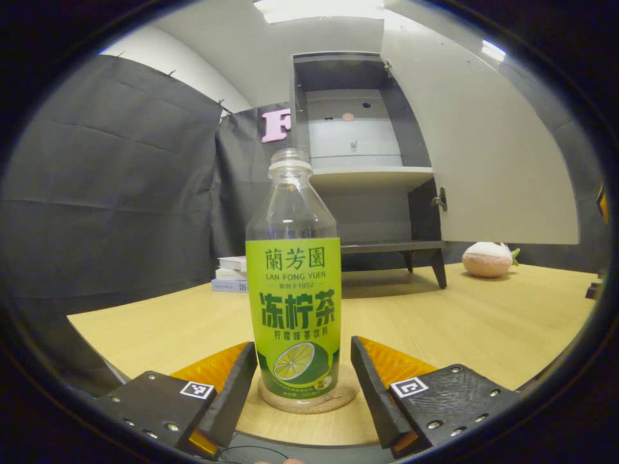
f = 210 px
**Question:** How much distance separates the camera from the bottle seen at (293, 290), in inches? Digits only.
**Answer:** 4.2

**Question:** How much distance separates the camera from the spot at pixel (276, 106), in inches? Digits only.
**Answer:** 51.4

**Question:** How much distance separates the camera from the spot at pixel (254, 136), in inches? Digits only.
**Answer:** 50.2

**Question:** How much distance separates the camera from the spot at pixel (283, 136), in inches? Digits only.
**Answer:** 50.0

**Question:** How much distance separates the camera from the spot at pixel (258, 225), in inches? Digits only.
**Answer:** 4.8

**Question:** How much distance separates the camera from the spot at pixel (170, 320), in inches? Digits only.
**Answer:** 11.8

